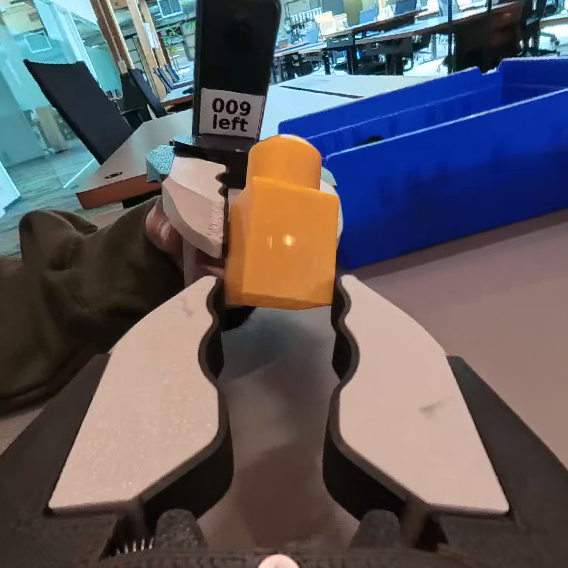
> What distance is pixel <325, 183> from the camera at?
Depth: 199mm.
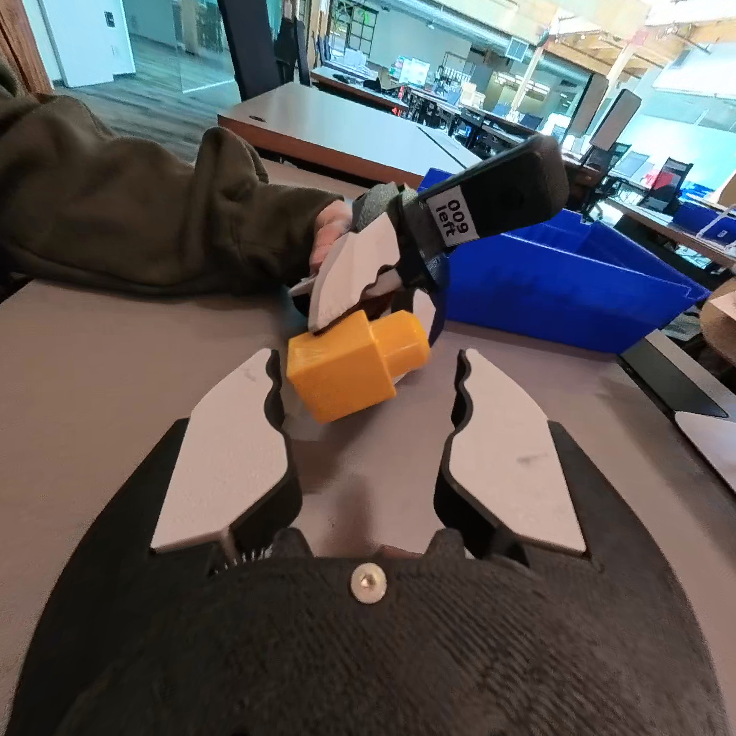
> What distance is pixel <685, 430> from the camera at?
Depth: 308mm.
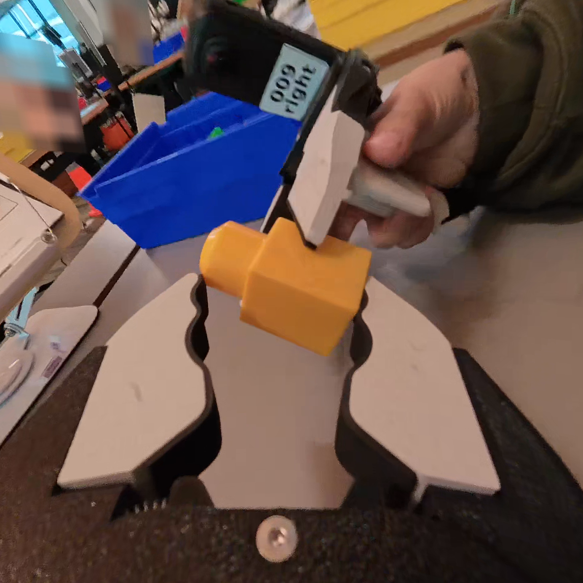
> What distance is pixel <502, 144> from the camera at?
Depth: 212mm.
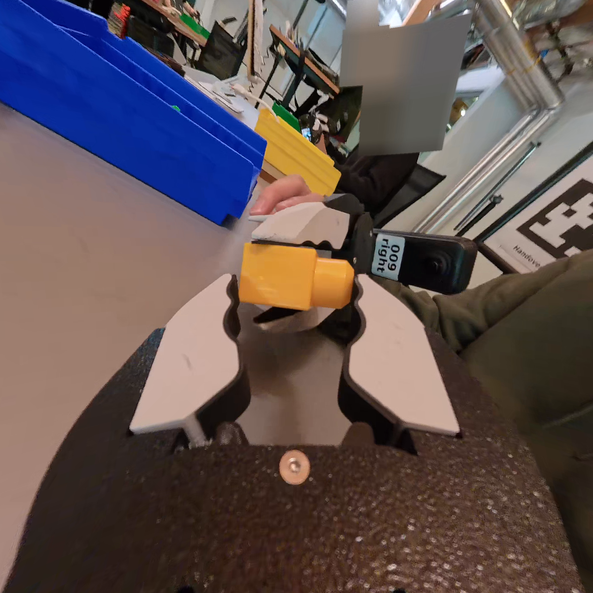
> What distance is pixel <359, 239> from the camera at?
Depth: 205mm.
